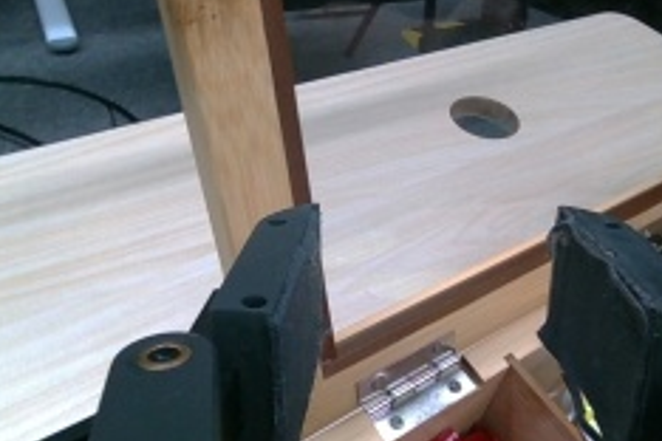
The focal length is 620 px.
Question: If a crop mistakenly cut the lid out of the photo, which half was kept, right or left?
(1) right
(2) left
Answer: 2

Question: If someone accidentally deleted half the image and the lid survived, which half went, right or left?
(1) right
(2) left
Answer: 2

